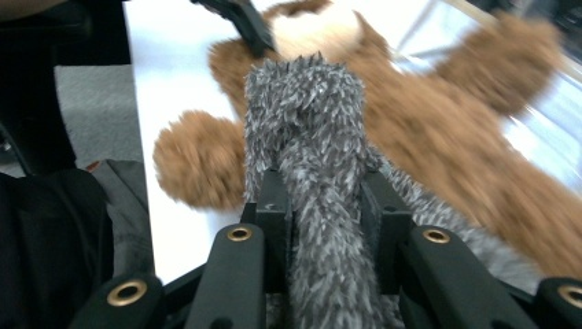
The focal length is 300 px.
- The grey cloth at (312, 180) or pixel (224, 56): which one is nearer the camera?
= grey cloth at (312, 180)
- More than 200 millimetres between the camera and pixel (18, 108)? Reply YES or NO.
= YES
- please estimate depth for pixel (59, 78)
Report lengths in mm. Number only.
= 1422
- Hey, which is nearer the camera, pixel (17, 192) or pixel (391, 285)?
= pixel (391, 285)
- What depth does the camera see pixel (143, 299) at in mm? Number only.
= 56
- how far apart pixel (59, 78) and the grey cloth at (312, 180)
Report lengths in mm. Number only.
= 1789
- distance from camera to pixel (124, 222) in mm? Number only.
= 300
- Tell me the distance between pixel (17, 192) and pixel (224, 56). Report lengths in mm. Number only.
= 230
